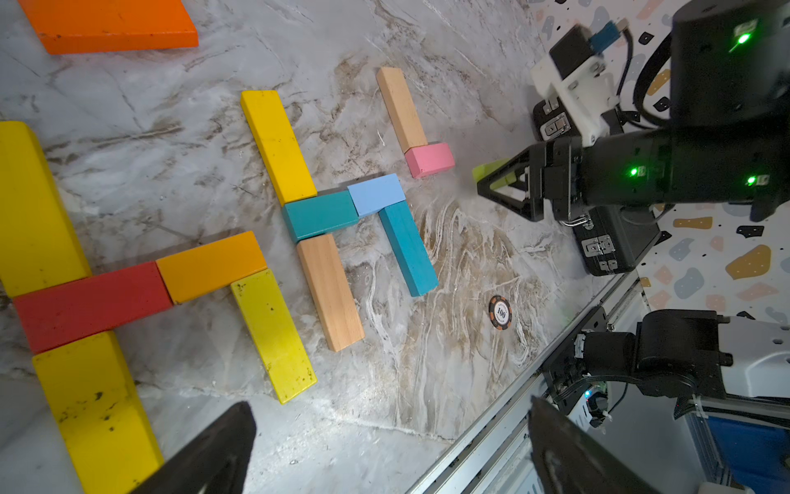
lateral gap to the orange bar seen at (x=78, y=26)	20.1 centimeters to the left
required lateral move for the yellow bar seen at (x=83, y=371)	left
lateral correction for the red bar seen at (x=64, y=313)	left
the yellow bar seen at (x=83, y=371) camera depth	15.1 centimeters
tool tip to the orange bar seen at (x=78, y=26) along axis	16.1 centimeters
fingertip plane to the red bar seen at (x=64, y=313)	6.0 centimeters
